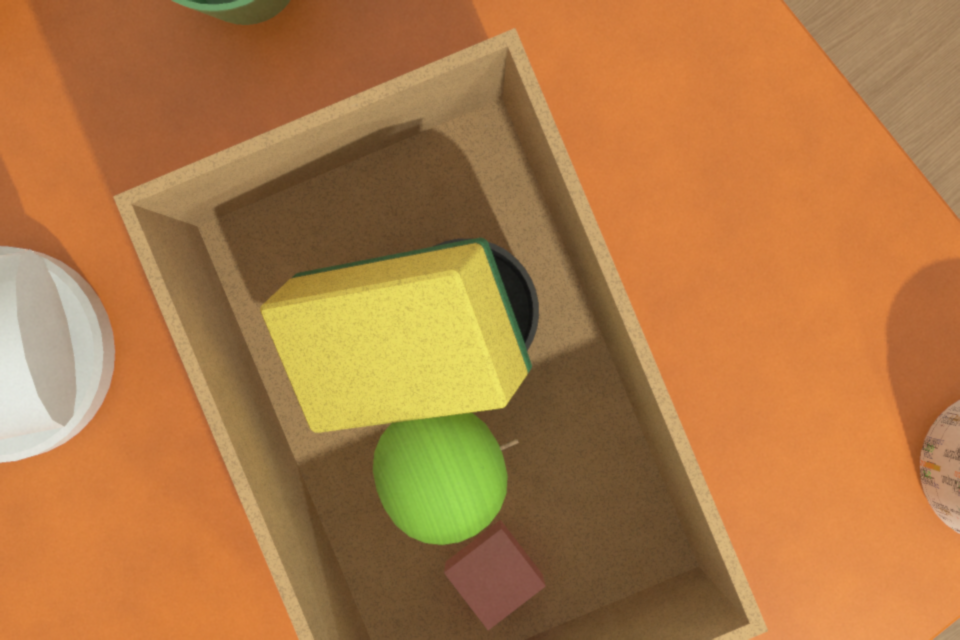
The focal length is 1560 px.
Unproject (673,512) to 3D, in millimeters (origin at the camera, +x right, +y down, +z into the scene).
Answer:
(109, 109, 881)

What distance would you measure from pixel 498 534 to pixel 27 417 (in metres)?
0.254

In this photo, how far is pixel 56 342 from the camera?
79.9 cm

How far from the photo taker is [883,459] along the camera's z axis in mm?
884

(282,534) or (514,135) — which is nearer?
(282,534)

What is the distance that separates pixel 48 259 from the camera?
855mm

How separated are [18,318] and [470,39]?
0.993ft

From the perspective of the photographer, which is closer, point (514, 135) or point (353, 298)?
point (353, 298)

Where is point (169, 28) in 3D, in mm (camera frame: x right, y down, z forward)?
(-176, -166, 884)

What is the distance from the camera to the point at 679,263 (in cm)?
88.4

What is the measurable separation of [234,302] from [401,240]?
0.101m

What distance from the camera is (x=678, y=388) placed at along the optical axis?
0.884 metres

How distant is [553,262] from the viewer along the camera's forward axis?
881 millimetres

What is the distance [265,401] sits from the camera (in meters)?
0.861

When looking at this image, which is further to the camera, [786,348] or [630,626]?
[786,348]

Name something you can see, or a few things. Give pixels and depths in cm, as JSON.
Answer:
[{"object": "cube", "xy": [494, 575], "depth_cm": 84.1}]

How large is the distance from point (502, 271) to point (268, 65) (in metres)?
0.177

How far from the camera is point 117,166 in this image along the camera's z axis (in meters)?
0.884
